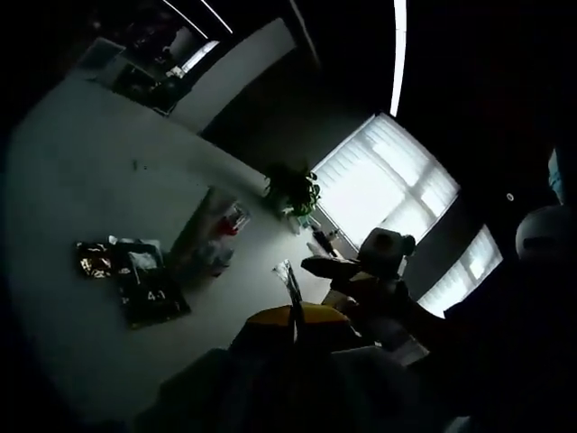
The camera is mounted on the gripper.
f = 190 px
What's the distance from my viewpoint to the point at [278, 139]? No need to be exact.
Around 114 in.
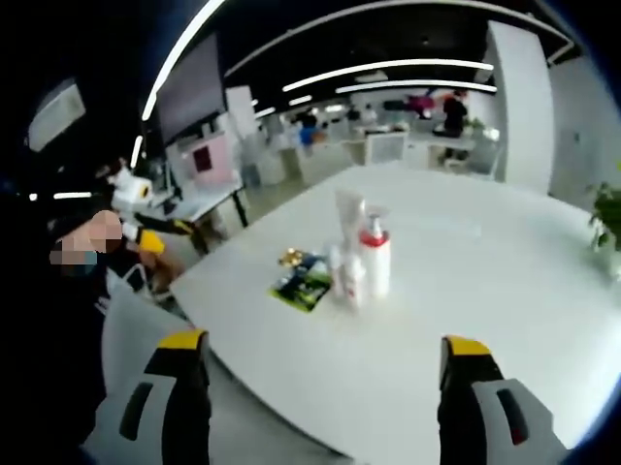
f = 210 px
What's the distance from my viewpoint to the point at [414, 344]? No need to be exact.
Around 10 in.
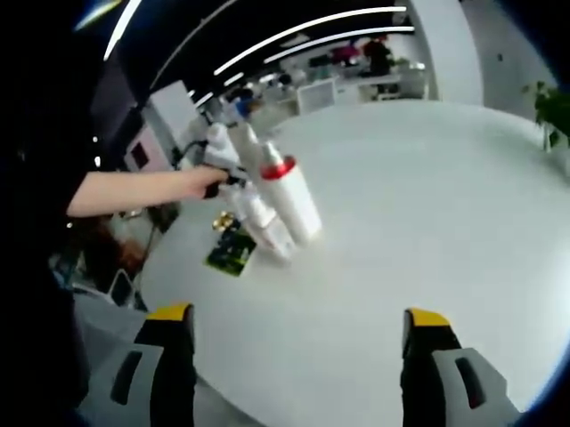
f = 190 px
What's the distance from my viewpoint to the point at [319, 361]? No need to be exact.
Around 6 in.
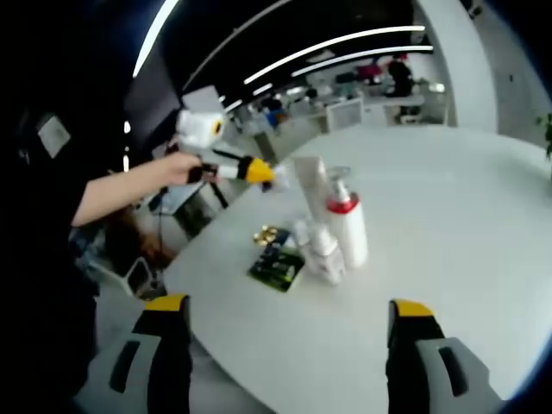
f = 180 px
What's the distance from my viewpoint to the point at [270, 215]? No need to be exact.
Around 21 in.
